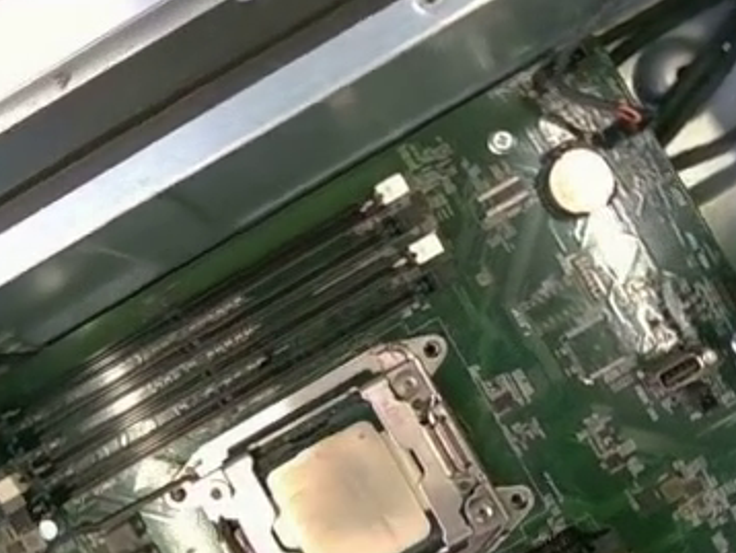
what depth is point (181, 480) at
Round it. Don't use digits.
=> Twenty-five centimetres
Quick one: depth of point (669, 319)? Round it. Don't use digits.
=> Twenty-seven centimetres
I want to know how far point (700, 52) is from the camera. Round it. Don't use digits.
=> Twenty-eight centimetres
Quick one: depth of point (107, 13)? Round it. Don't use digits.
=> Twenty-nine centimetres
